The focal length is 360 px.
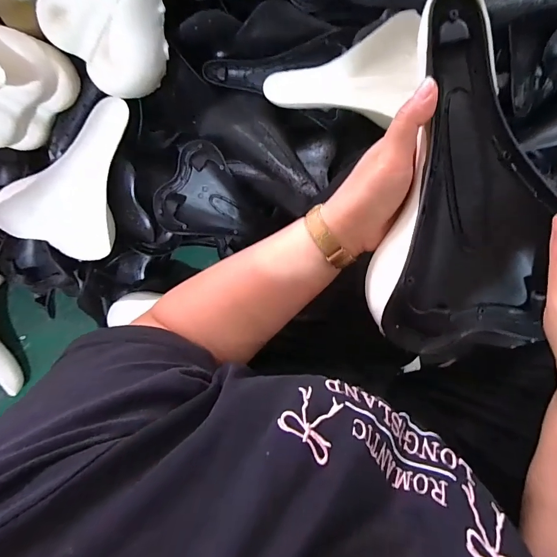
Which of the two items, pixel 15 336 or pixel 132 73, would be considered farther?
pixel 15 336

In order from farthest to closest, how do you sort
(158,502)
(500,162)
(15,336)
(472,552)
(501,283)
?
(15,336) → (501,283) → (500,162) → (472,552) → (158,502)

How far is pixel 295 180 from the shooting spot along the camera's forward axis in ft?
1.741

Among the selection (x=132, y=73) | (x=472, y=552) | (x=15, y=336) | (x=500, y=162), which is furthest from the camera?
(x=15, y=336)

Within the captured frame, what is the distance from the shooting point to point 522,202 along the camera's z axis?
247 millimetres

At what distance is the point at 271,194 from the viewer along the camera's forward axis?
0.603 m

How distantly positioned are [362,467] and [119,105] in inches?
22.14

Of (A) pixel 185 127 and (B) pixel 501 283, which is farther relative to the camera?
(A) pixel 185 127

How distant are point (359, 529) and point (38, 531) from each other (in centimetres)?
14.7

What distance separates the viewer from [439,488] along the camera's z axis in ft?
0.766

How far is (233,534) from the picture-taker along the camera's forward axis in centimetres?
17.3

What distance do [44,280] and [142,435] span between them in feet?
2.144

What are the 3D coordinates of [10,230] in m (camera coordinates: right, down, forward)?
(-0.404, -0.080, 0.599)

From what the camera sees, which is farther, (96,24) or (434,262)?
(96,24)

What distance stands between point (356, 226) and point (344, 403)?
0.125m

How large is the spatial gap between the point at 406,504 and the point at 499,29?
704 millimetres

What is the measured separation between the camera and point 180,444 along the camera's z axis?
0.199m

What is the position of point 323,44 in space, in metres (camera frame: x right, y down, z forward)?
(0.074, -0.373, 0.534)

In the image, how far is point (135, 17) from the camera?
0.452 metres

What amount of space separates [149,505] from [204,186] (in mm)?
521

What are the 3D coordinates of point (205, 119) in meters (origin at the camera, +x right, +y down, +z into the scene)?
(-0.118, -0.273, 0.602)

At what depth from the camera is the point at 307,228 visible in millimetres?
284

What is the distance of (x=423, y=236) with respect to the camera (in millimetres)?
244
